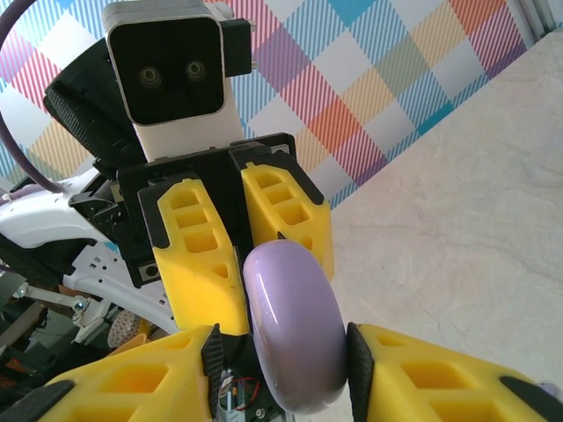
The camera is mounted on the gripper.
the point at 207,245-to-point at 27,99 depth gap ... 510mm
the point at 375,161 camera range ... 779mm
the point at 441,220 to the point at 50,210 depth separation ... 176mm
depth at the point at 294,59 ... 657mm
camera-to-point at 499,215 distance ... 456mm
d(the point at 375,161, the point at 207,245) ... 714mm
